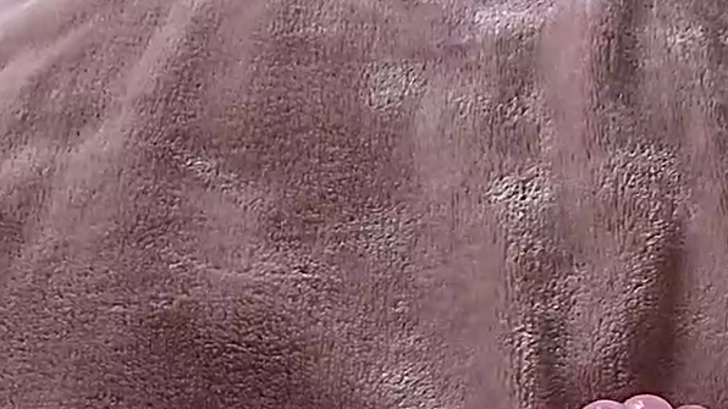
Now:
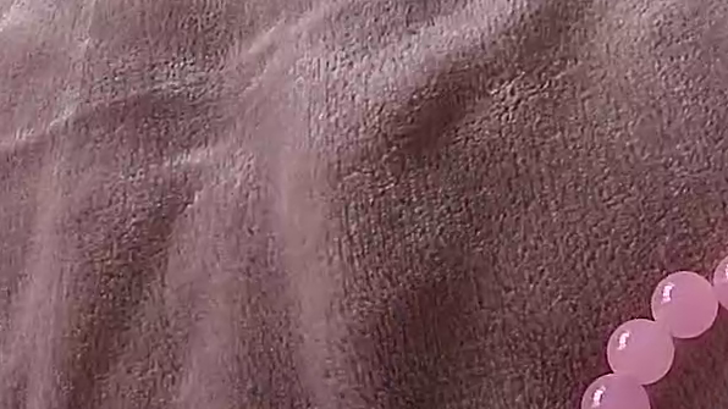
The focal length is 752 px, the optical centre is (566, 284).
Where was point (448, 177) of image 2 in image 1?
out of view
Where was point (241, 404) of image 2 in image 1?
out of view
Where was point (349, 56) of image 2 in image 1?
out of view
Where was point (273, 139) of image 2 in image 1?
out of view
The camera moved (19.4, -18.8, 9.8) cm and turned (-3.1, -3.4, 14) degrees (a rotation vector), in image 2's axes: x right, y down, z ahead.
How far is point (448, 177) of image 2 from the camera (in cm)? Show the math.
Match in image 1: out of view, so can't triangulate
Depth: about 14.8 cm
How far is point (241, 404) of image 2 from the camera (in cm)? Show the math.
Match in image 1: out of view, so can't triangulate
Depth: about 13.2 cm
